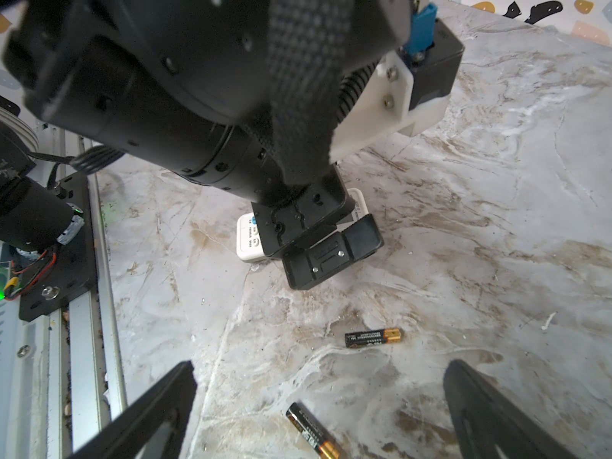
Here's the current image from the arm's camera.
Which of the point at (435, 273) and the point at (572, 103) is the camera farther from?
Answer: The point at (572, 103)
Depth-wise, which is further back, the point at (21, 410) or the point at (578, 72)?
Answer: The point at (578, 72)
The point at (18, 31) vs the point at (136, 323), which is nearer the lens?
Answer: The point at (18, 31)
what depth is the point at (517, 230) at
Answer: 0.229 meters
